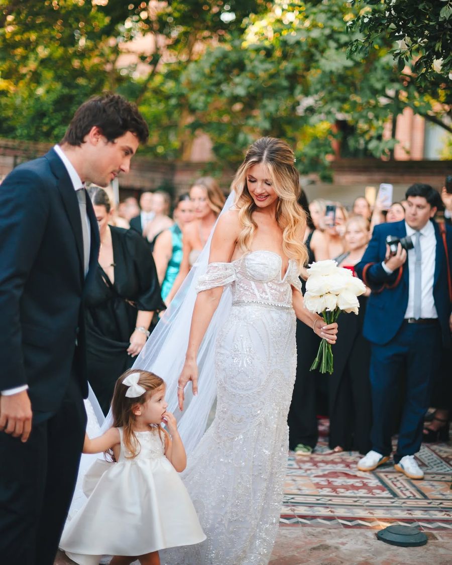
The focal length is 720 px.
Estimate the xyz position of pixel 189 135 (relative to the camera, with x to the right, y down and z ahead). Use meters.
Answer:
(-0.88, -3.56, 17.44)

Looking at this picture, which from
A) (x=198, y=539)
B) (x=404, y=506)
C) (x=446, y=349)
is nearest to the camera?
(x=198, y=539)

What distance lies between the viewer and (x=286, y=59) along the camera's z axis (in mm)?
12328

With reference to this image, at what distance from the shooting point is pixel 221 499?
4.02 meters

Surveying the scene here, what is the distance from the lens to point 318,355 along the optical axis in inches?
173

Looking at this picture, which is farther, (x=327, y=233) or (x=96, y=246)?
(x=327, y=233)

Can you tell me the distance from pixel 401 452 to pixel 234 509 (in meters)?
2.60

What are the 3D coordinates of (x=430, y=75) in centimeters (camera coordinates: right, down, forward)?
(128, -130, 450)

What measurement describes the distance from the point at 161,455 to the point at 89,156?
1.77 metres

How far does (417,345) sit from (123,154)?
3.90 meters

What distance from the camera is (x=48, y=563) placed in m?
3.01

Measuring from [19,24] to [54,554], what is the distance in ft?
38.6

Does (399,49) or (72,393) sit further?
(399,49)

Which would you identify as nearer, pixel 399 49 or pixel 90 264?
pixel 90 264

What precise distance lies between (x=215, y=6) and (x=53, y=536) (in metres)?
13.1

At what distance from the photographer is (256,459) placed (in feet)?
13.1

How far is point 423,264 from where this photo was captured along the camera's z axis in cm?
619

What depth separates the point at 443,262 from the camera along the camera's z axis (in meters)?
6.20

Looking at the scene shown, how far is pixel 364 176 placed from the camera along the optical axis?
16.1m

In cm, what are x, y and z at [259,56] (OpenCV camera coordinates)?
(57, -384, 1220)

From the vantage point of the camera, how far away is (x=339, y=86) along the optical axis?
11.2m

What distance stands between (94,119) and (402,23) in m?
2.06

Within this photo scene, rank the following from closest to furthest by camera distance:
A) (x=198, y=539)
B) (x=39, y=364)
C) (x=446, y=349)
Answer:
(x=39, y=364) → (x=198, y=539) → (x=446, y=349)
